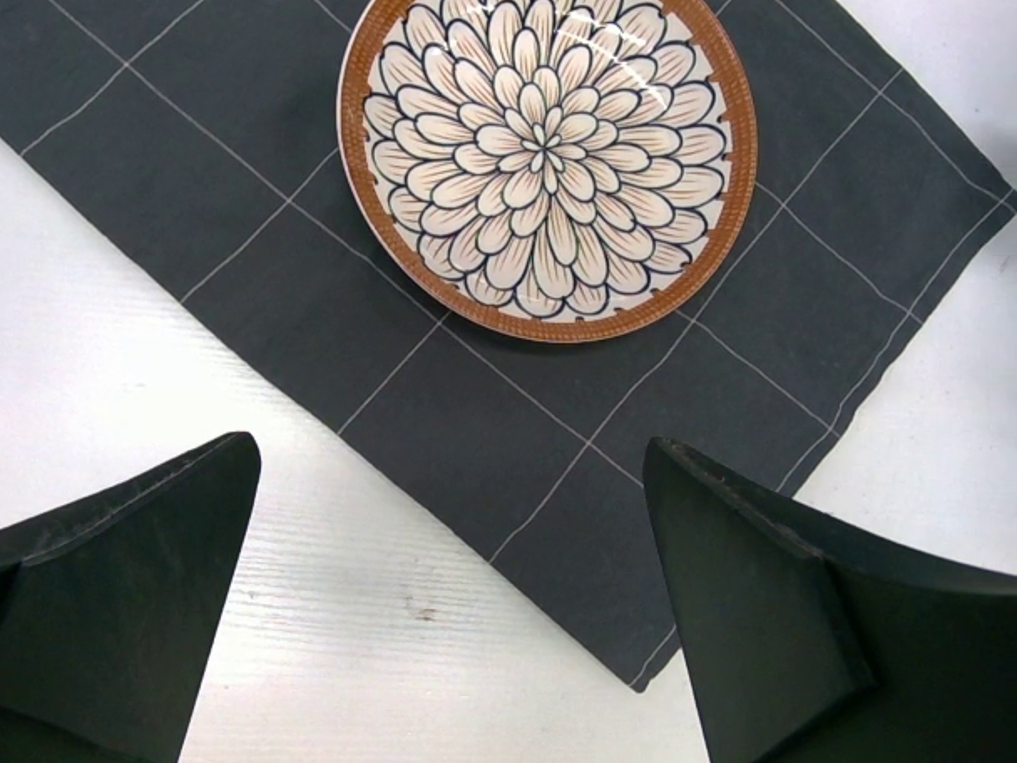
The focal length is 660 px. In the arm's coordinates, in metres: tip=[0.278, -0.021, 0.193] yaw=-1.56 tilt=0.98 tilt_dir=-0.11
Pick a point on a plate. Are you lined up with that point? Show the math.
Plate: pixel (549, 138)
Going straight down, the gripper lands at: (401, 439)
Offset right in the image ≈ 0.073 m
Offset up in the image ≈ 0.154 m
Image right, in the arm's axes = (cos(yaw), sin(yaw)) = (cos(-1.56), sin(-1.56)) = (0.011, -1.000)
Image up, in the arm's axes = (-sin(yaw), cos(yaw)) = (1.000, 0.011)
Move = offset right × image right + offset up × image up = 0.073 × (0.011, -1.000) + 0.154 × (1.000, 0.011) = (0.155, -0.071) m
Goal = tip + move = (0.278, -0.021) + (0.155, -0.071) = (0.433, -0.092) m
Length of the move = √(0.155² + (-0.071)²) = 0.170 m
Lined up (within 0.02 m)? 0.170 ≥ 0.02, so no
